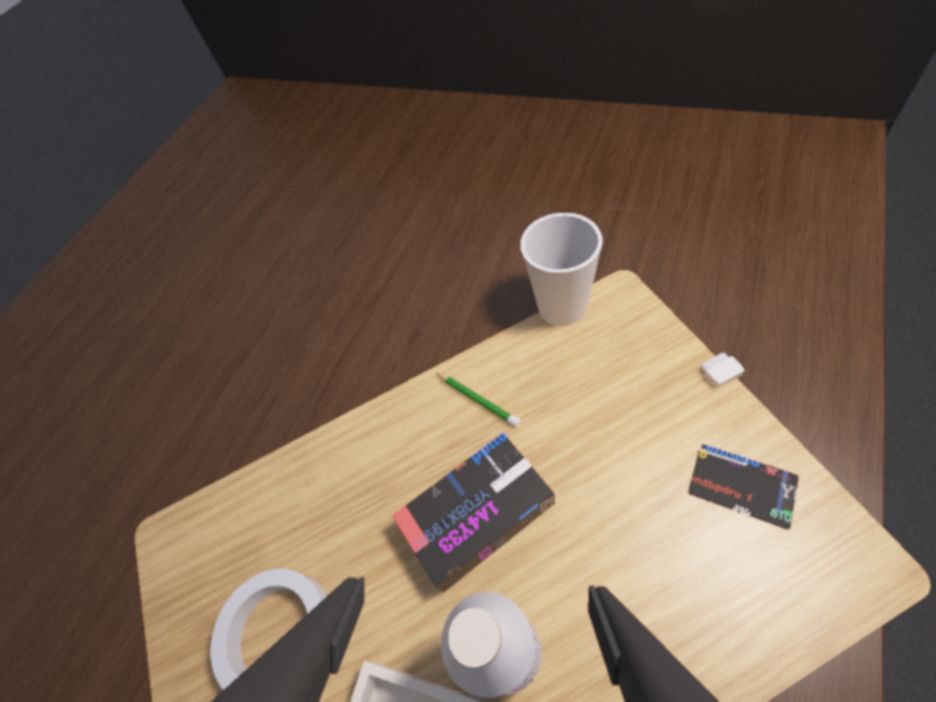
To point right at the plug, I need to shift 0.244 m right and 0.014 m up.
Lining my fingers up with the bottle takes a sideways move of 0.004 m right.
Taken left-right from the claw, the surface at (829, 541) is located 0.297 m right.
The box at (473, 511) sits 0.318 m from the gripper's fingertips.
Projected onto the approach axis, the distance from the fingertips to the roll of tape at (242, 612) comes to 0.292 m.
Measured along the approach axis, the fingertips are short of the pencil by 0.399 m.
